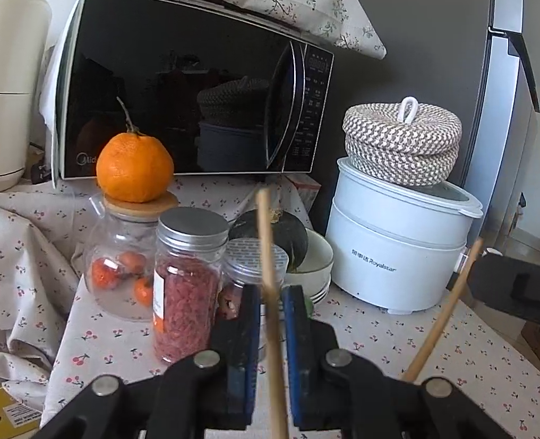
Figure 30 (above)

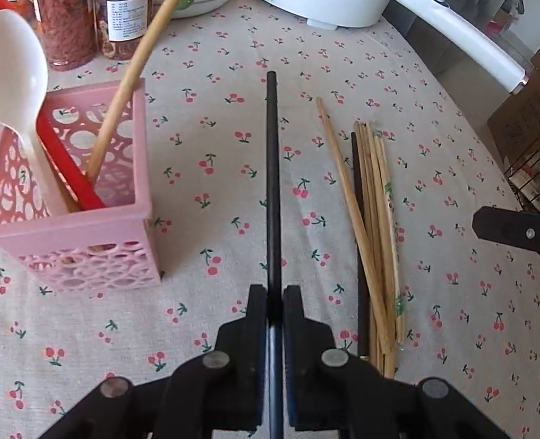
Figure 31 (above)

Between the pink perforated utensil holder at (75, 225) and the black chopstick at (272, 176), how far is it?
Roughly 8.4 cm.
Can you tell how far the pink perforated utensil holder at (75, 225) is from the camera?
It's about 9.9 cm away.
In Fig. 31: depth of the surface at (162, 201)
Roughly 22.0 cm from the viewpoint.
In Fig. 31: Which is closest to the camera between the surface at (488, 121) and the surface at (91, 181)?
The surface at (91, 181) is nearer.
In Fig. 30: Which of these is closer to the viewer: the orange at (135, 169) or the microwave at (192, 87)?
The orange, by the look of it.
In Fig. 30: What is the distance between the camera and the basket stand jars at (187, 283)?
About 24.9 cm from the camera.
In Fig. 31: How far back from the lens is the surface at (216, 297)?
Maybe 19.8 cm.
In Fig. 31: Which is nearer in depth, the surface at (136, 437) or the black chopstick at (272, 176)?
It's the surface at (136, 437).
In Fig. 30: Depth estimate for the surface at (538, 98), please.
About 80.2 cm from the camera.
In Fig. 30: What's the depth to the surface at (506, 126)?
That's 47.4 cm.
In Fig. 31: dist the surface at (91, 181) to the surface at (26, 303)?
roughly 10.1 cm
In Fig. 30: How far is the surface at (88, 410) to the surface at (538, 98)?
roughly 132.8 cm
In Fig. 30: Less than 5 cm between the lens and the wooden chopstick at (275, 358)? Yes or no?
no
